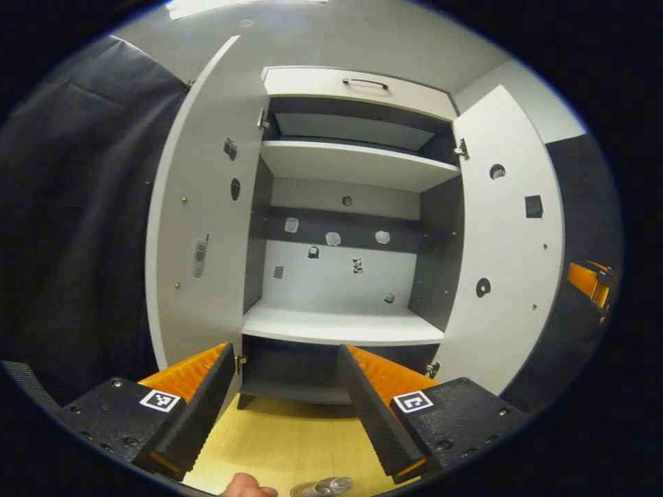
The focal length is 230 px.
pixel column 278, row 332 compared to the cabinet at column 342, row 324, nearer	pixel column 278, row 332
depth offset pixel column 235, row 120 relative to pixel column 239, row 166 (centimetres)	-5.5
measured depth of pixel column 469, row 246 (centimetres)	42.6
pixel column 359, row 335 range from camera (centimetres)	43.8
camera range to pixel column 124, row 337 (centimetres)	41.3
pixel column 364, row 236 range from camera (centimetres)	70.4
